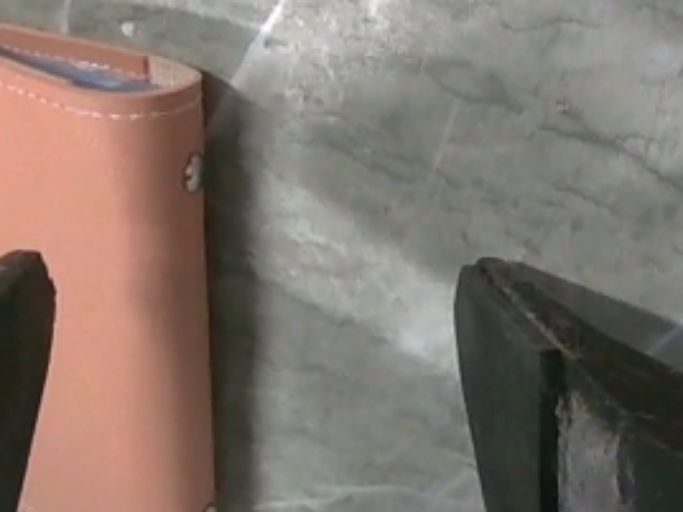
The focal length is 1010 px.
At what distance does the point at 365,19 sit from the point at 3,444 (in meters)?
0.08

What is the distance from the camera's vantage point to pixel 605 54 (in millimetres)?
130

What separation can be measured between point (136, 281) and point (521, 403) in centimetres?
8.0

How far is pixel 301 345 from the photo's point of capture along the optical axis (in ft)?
0.59

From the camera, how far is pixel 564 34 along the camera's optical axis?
13.2 centimetres

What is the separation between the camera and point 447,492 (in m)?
0.18

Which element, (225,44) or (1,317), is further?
(225,44)

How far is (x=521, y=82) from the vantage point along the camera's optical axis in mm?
138

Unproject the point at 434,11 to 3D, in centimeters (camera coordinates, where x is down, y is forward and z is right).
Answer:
(-3.5, 14.1, 1.3)

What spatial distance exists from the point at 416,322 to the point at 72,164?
0.06m

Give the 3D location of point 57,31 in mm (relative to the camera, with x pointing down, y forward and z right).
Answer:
(-43, 185, -54)

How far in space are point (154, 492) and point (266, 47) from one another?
87 millimetres

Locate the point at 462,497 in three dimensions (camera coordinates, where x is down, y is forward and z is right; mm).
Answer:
(40, 174, 20)

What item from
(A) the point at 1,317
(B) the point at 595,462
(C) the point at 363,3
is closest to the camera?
(B) the point at 595,462

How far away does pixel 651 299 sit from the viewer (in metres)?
0.14

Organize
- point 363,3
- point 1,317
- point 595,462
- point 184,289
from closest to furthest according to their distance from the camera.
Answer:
point 595,462 → point 1,317 → point 363,3 → point 184,289

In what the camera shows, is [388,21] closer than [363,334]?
Yes

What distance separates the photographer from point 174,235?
16.6cm

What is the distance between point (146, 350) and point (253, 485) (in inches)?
1.73

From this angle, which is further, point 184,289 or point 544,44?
point 184,289

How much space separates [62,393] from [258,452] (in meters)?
0.04

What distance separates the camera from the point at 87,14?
7.04 inches

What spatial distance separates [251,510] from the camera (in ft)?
0.68
